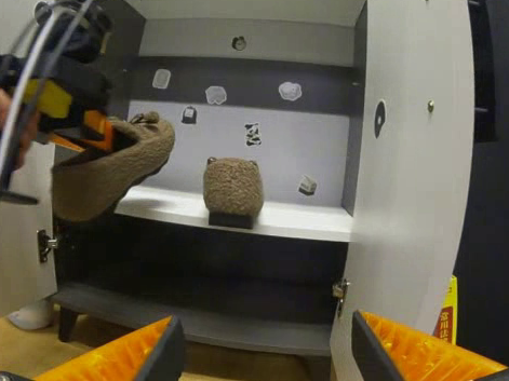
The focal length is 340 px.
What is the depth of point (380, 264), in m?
0.272
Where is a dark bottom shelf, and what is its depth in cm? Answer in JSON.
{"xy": [206, 321], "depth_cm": 46.1}
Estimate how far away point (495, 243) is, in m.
0.799
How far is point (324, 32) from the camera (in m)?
0.739
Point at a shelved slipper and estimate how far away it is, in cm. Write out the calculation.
Position in the image: (231, 188)
Opposite edges: (203, 193), (263, 193)
Size in the image = 263 - 203 = 60 px
Physical size ≈ 7.0 cm
Depth = focal length × physical size / size in the image = 340 × 7.0 / 60 = 39.7 cm
